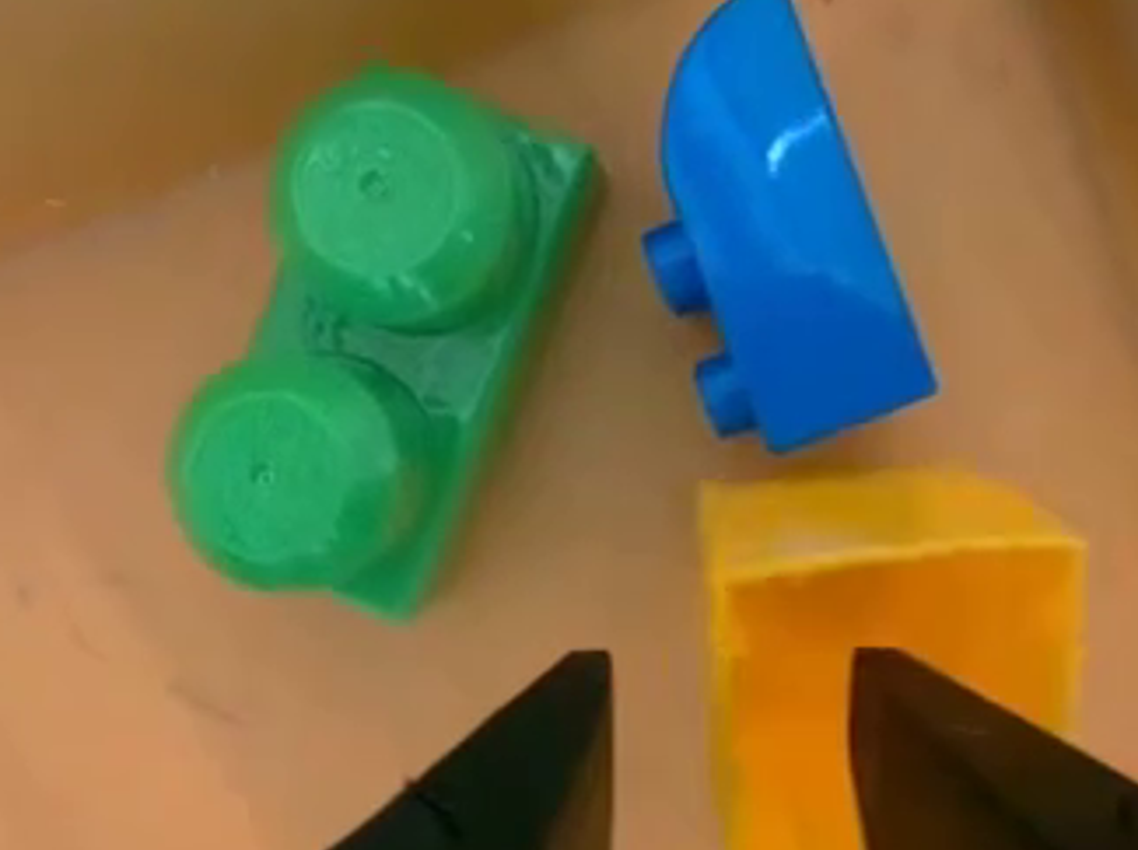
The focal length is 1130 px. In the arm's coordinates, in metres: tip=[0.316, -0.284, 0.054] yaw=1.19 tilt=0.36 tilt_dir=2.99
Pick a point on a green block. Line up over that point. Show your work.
Green block: at (379, 337)
Going straight down, the gripper lands at: (726, 684)
Gap right in the image ≈ -0.041 m
Gap up in the image ≈ 0.037 m
Image right, in the arm's axes = (cos(yaw), sin(yaw)) = (cos(1.19), sin(1.19)) = (0.372, 0.928)
Image up, in the arm's axes = (-sin(yaw), cos(yaw)) = (-0.928, 0.372)
Move = gap right × image right + gap up × image up = -0.041 × (0.372, 0.928) + 0.037 × (-0.928, 0.372) = (-0.050, -0.024) m
New position = tip + move = (0.316, -0.284) + (-0.050, -0.024) = (0.266, -0.308) m
Distance to move = √((-0.050)² + (-0.024)²) = 0.055 m
Lined up to begin with (within 0.02 m)? 0.055 ≥ 0.02, so no
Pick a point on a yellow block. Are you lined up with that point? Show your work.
Yellow block: at (898, 620)
Going straight down, the gripper lands at: (726, 684)
Gap right in the image ≈ 0.017 m
Gap up in the image ≈ 0.006 m
Image right, in the arm's axes = (cos(yaw), sin(yaw)) = (cos(1.19), sin(1.19)) = (0.372, 0.928)
Image up, in the arm's axes = (-sin(yaw), cos(yaw)) = (-0.928, 0.372)
Move = gap right × image right + gap up × image up = 0.017 × (0.372, 0.928) + 0.006 × (-0.928, 0.372) = (0.001, 0.018) m
New position = tip + move = (0.316, -0.284) + (0.001, 0.018) = (0.317, -0.266) m
Distance to move = √(0.001² + 0.018²) = 0.018 m
Lined up (within 0.02 m)? 0.018 < 0.02, so yes
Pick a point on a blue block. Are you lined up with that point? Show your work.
Blue block: at (786, 215)
Going straight down, the gripper lands at: (726, 684)
Gap right in the image ≈ 0.006 m
Gap up in the image ≈ 0.049 m
Image right, in the arm's axes = (cos(yaw), sin(yaw)) = (cos(1.19), sin(1.19)) = (0.372, 0.928)
Image up, in the arm's axes = (-sin(yaw), cos(yaw)) = (-0.928, 0.372)
Move = gap right × image right + gap up × image up = 0.006 × (0.372, 0.928) + 0.049 × (-0.928, 0.372) = (-0.043, 0.024) m
New position = tip + move = (0.316, -0.284) + (-0.043, 0.024) = (0.273, -0.260) m
Distance to move = √((-0.043)² + 0.024²) = 0.049 m
Lined up (within 0.02 m)? 0.049 ≥ 0.02, so no
